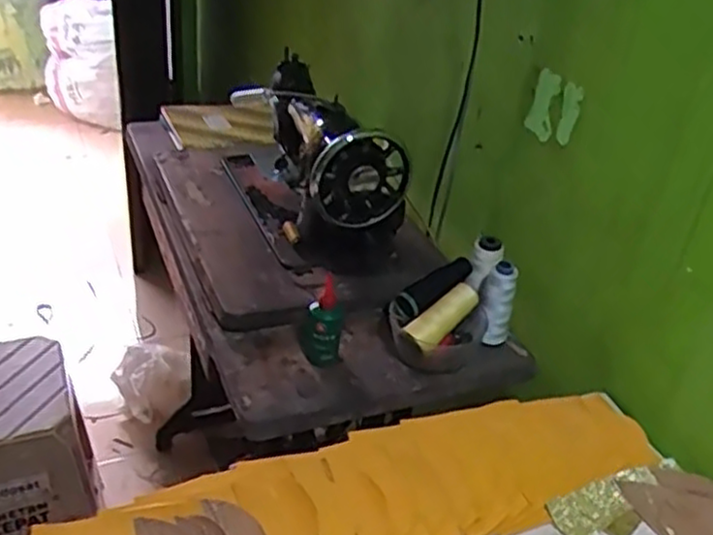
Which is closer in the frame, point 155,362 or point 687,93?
point 687,93

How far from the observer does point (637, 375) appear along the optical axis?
0.882 m

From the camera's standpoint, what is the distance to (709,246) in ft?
2.534

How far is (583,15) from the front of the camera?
91.9 cm

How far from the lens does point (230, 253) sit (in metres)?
1.110

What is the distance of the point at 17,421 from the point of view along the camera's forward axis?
1283 millimetres

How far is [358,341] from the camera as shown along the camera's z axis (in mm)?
987

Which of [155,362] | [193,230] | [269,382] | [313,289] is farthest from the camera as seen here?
[155,362]

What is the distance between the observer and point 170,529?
26.96 inches

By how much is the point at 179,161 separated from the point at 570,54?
0.718 metres

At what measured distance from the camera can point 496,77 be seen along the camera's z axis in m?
1.060

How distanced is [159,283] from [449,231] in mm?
1416

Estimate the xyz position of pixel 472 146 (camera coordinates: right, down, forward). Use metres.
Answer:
(0.175, -0.183, 1.137)

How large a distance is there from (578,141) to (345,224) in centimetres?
32.1

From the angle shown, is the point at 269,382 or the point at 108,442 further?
the point at 108,442

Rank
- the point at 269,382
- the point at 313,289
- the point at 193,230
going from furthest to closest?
1. the point at 193,230
2. the point at 313,289
3. the point at 269,382

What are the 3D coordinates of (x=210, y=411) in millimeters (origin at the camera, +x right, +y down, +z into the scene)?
(-340, 335, 1750)

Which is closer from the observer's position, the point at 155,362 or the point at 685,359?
the point at 685,359

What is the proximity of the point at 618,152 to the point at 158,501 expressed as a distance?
62.8 cm

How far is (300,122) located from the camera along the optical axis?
1200 mm

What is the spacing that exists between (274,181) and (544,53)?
0.521 meters

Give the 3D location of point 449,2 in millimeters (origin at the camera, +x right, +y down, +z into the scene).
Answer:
(160, -455, 1288)

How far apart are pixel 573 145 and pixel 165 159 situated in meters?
0.758
